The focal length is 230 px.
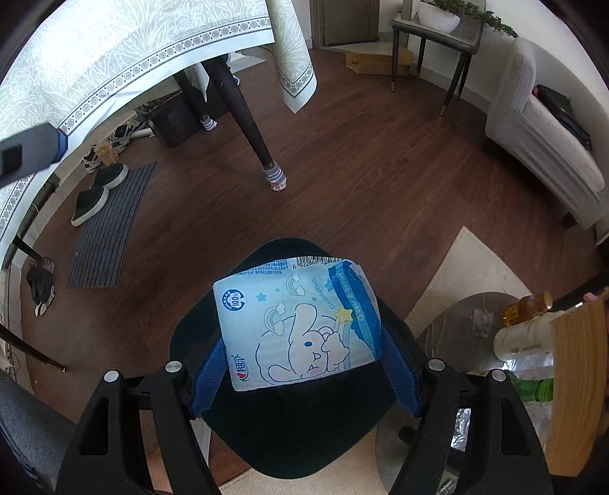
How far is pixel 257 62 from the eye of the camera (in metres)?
1.288

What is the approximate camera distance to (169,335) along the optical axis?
49.9 cm

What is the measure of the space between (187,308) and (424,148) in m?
0.948

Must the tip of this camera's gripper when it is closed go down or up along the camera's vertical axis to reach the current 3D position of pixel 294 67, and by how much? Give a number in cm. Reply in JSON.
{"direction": "up", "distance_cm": 35.6}

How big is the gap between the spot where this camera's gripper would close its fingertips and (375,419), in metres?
0.152

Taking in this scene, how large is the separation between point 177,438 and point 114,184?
3.811ft

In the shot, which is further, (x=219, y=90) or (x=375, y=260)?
(x=375, y=260)

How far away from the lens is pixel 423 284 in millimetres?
517

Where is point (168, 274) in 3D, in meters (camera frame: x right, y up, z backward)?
(-0.378, -0.049, -0.573)

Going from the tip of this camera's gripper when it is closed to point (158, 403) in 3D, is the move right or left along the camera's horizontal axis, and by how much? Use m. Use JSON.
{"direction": "left", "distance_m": 0.045}

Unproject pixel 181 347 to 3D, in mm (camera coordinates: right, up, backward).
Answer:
(-143, -105, -231)

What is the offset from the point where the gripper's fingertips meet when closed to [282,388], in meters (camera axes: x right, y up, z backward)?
(-0.045, -0.237, -0.301)

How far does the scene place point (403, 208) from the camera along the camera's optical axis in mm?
617

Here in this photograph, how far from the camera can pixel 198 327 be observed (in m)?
0.255

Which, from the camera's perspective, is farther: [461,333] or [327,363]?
[461,333]

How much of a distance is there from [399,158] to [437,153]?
189 millimetres

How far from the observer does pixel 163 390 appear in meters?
0.056

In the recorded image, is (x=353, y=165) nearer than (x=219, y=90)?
No

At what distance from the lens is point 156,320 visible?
1.698 feet

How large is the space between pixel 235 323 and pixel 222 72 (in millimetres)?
474

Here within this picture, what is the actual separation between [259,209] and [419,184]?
0.503 meters

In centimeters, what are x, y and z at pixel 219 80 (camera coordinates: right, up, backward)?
(-16.7, 35.0, -34.5)

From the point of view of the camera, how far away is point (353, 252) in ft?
1.865

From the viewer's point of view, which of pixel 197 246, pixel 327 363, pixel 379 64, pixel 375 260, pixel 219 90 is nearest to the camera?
pixel 327 363

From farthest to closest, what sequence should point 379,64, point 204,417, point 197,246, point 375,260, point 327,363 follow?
1. point 379,64
2. point 197,246
3. point 375,260
4. point 204,417
5. point 327,363

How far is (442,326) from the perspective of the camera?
349 millimetres

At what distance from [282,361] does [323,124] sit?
92.2 centimetres
